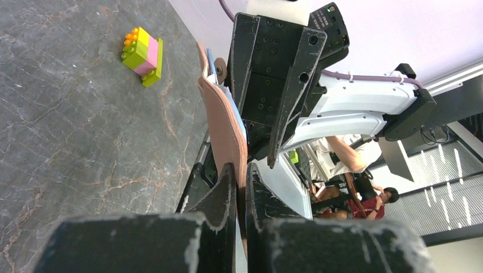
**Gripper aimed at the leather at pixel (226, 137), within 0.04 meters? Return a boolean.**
true

